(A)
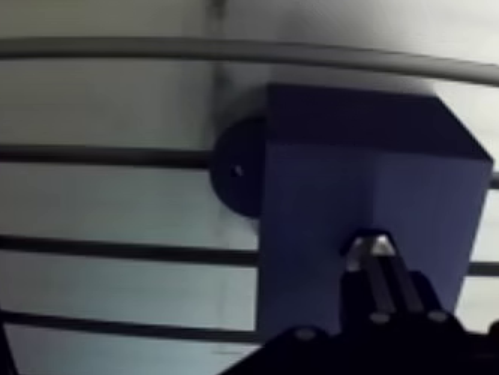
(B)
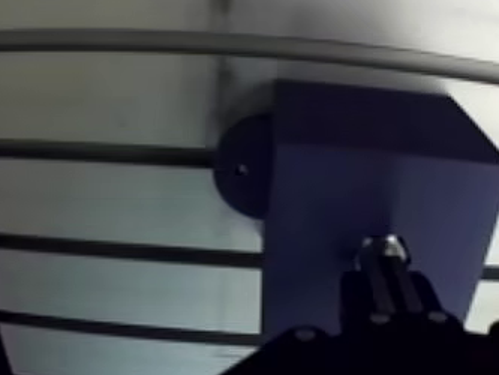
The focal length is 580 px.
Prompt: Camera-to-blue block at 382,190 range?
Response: Its depth is about 6.8 inches.

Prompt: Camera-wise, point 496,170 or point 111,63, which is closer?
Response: Point 496,170, it seems.

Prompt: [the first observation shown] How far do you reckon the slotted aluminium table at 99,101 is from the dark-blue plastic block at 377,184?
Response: Just about 5.1 inches.

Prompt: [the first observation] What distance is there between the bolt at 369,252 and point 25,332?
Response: Just about 8.5 inches.

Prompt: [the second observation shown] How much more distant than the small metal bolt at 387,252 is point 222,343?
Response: It's 4.7 inches farther away.

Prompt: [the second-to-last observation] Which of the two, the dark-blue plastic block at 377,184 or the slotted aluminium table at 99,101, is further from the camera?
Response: the slotted aluminium table

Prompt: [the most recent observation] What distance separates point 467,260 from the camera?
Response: 7.2 inches from the camera.

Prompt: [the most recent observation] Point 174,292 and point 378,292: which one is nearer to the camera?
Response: It looks like point 378,292 is nearer.

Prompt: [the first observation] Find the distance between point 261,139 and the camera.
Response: I'd say 9.5 inches.

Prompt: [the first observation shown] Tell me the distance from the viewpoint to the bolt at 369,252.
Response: I'd say 7.0 inches.

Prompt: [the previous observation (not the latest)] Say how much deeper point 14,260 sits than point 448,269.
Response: The gap is 3.5 inches.

